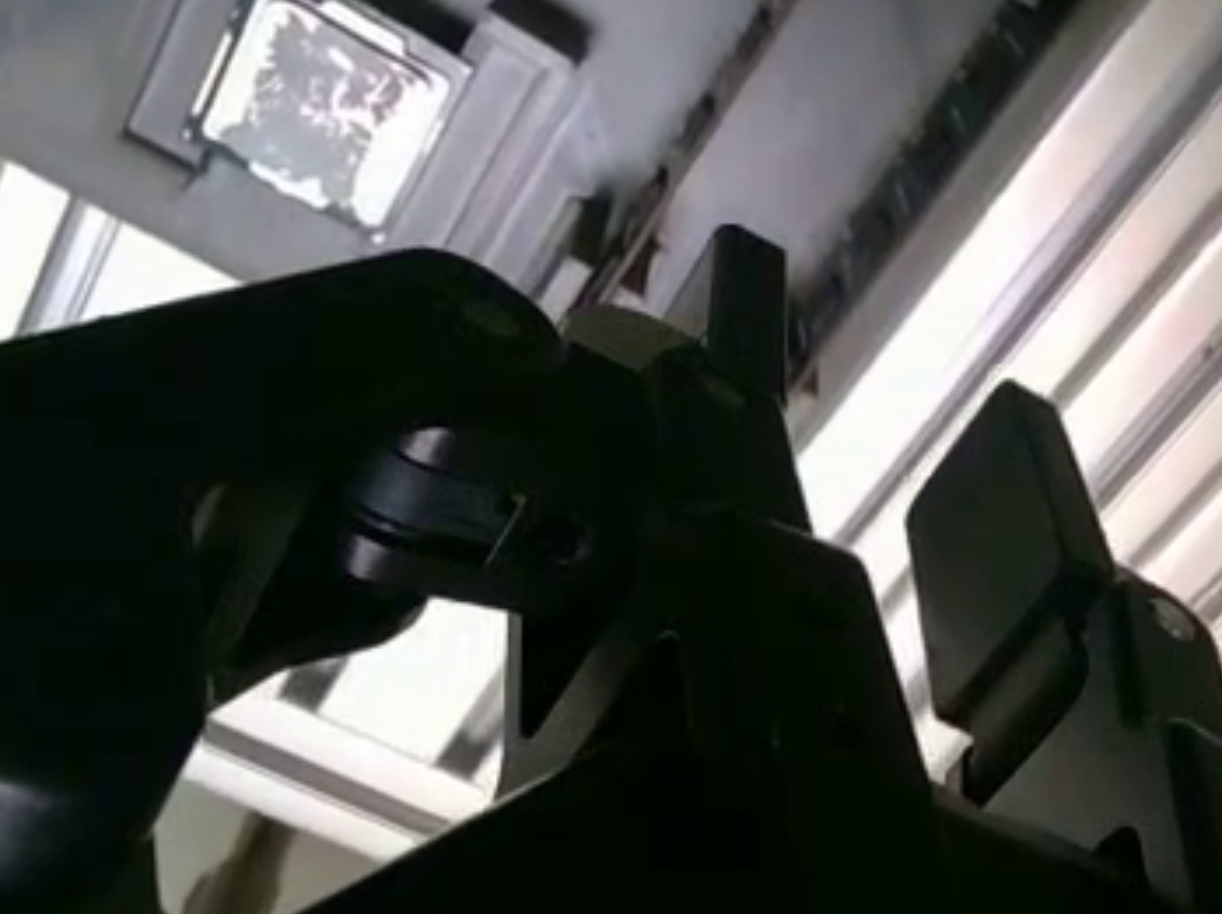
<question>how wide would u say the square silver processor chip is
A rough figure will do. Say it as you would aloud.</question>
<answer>Four centimetres.</answer>
